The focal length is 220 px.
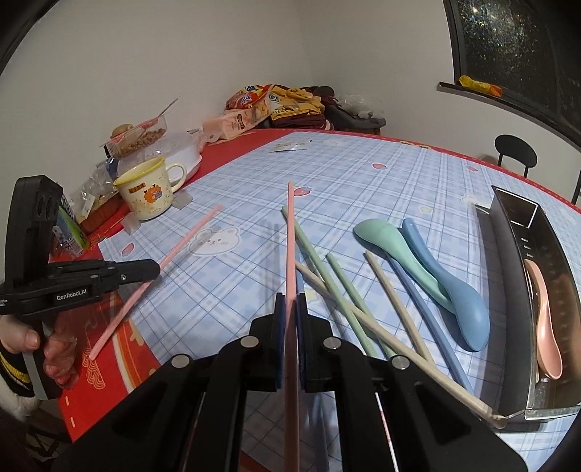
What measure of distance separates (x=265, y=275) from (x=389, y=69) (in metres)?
1.274

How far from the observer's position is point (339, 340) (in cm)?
8.2

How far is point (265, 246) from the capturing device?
0.235m

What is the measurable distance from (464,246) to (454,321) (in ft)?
0.329

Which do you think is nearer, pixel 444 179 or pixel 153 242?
pixel 153 242

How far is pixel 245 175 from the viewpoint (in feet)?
1.301

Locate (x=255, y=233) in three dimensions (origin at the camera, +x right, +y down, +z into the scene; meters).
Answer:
(-0.039, -0.010, 0.254)

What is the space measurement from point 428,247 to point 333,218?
4.44 inches

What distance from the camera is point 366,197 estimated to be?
28.1 cm

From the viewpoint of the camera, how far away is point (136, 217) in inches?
12.30

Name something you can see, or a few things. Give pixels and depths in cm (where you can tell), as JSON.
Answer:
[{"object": "green spoon", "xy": [385, 236], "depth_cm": 19.4}, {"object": "metal holder", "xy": [508, 247]}, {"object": "blue chopstick", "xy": [422, 306], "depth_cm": 14.6}, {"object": "blue spoon", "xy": [458, 298], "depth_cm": 12.9}, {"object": "black chair", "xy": [516, 149]}, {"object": "pink spoon", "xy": [547, 327]}]

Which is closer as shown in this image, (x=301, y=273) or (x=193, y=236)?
(x=301, y=273)

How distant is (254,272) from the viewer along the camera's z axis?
0.207 m

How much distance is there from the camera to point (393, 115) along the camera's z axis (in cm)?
100.2

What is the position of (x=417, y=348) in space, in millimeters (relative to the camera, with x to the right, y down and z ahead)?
(89, 74, 125)

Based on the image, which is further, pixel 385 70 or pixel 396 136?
pixel 396 136

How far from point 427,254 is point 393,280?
4.5 cm

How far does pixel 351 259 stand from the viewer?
0.202 m
